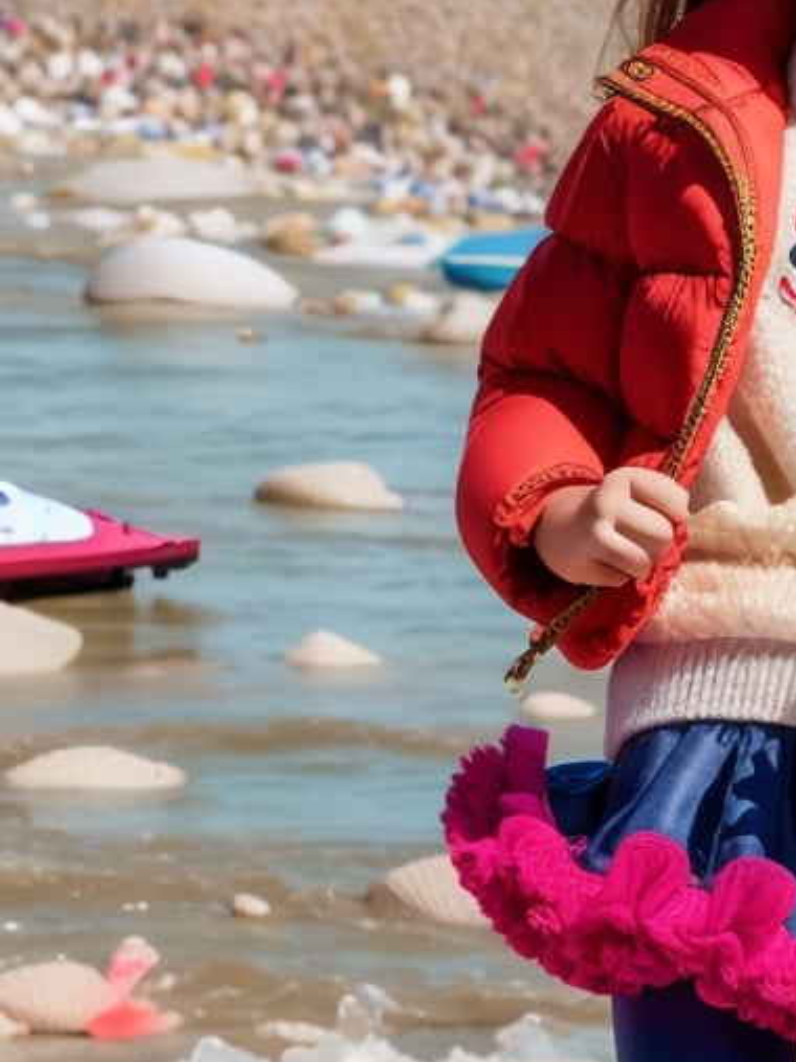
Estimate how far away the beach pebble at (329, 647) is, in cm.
807.8
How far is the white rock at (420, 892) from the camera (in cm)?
594.5
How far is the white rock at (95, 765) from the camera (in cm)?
678.9
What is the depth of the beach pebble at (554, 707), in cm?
742.2
